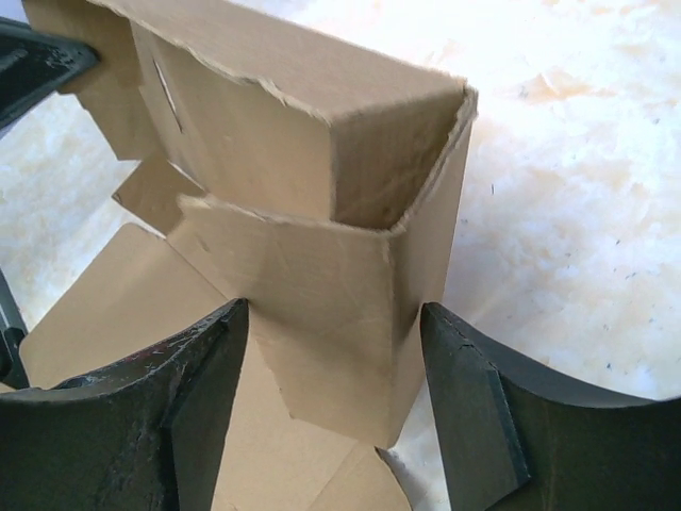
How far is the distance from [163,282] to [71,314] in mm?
107

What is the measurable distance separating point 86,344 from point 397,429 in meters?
0.305

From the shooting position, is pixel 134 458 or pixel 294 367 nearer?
pixel 134 458

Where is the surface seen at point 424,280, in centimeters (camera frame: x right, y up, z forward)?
(2.9, -0.7, 14.4)

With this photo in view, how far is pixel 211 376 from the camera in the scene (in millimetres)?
107

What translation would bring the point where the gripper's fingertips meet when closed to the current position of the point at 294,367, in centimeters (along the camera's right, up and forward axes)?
(-1.6, -2.6, 2.9)

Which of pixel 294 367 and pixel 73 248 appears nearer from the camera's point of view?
pixel 294 367

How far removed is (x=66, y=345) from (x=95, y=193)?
0.167 metres

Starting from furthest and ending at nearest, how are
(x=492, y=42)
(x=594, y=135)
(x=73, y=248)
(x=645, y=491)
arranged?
(x=73, y=248), (x=492, y=42), (x=594, y=135), (x=645, y=491)

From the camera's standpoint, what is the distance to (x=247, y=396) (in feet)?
0.974

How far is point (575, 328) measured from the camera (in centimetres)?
24.2

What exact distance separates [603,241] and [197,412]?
25.5 centimetres

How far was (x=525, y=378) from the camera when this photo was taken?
0.270 feet

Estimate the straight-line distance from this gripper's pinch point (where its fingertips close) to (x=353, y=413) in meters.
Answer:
0.068

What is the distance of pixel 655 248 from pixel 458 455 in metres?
0.215

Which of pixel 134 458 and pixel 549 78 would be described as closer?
pixel 134 458

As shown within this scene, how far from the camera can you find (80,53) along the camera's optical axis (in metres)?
0.256

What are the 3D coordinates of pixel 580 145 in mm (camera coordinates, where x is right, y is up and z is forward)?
(164, 77, 282)

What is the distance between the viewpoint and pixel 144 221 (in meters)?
0.391

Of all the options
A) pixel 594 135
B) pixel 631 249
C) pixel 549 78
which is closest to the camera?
pixel 631 249

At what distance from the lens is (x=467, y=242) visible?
0.284 metres

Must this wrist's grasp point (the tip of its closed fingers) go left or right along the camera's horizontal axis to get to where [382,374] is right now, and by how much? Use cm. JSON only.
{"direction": "right", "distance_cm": 1.9}

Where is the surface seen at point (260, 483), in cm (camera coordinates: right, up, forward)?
(-5.2, -14.7, 27.1)

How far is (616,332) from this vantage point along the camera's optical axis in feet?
0.766

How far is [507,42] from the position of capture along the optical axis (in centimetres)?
33.5

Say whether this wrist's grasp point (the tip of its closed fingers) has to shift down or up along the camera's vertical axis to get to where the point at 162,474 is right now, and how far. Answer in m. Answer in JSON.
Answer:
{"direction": "down", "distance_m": 0.021}

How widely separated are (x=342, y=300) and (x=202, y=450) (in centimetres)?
5.5
